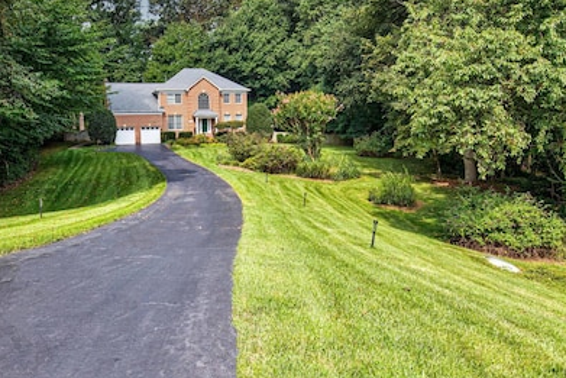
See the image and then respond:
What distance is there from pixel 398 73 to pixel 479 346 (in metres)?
17.3

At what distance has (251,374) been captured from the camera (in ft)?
12.4

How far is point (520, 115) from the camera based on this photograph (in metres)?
12.0

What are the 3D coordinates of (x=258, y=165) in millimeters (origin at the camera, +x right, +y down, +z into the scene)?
(-1337, -1228, 21552)

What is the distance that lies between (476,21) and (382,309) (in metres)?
9.86

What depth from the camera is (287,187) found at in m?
18.1

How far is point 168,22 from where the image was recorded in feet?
212

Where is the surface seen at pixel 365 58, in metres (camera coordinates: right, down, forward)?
(5.11, -8.28, 26.75)

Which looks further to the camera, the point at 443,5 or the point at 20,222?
the point at 443,5

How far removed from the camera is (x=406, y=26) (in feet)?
61.9

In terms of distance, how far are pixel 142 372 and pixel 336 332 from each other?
204 cm

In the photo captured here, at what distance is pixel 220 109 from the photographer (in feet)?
138

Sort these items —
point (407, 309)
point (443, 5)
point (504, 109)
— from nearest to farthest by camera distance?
1. point (407, 309)
2. point (504, 109)
3. point (443, 5)

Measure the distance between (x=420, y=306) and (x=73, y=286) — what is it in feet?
15.3

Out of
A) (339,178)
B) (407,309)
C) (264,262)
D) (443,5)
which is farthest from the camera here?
(339,178)

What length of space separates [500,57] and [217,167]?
14.4 metres

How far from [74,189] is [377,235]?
502 inches

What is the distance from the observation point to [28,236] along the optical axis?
25.0ft

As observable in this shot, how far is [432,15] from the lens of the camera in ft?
57.2

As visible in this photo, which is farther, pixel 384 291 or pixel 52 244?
pixel 52 244

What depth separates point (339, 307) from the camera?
5463mm

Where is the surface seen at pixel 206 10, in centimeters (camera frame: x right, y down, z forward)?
(-1245, -2869, 6503)
